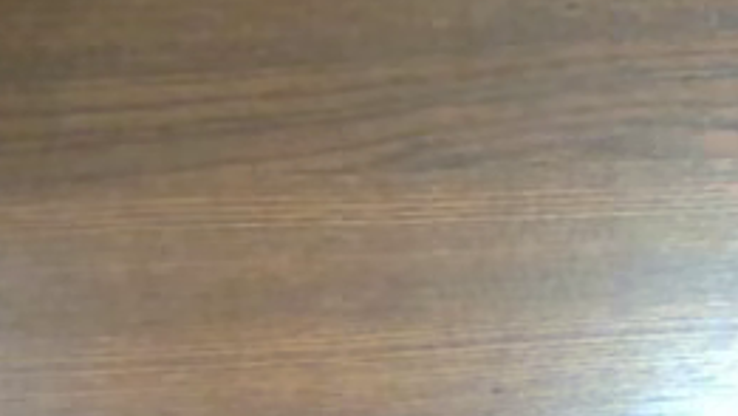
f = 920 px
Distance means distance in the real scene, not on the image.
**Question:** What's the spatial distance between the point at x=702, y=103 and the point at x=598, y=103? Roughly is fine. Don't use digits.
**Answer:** four centimetres

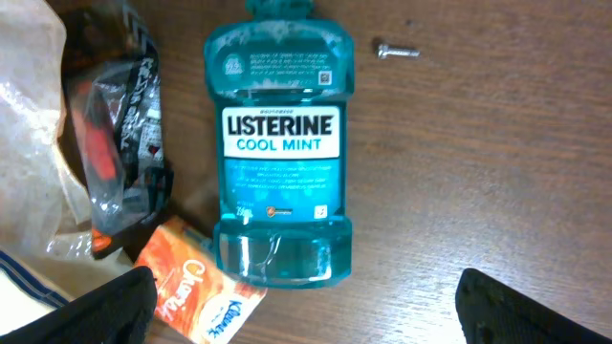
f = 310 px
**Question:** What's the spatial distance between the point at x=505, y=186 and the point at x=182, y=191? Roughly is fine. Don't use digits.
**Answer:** twenty centimetres

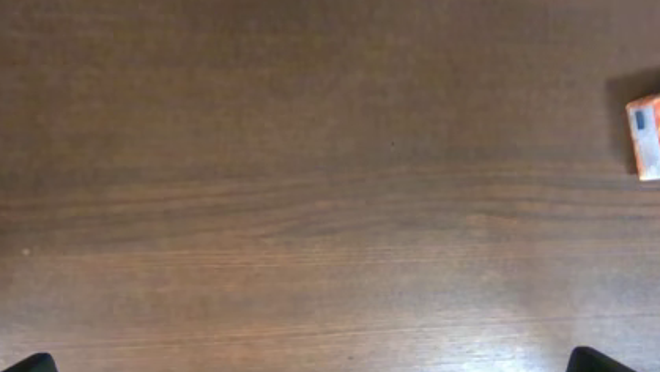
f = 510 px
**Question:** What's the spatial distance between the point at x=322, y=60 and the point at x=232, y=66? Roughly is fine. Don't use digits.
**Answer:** five centimetres

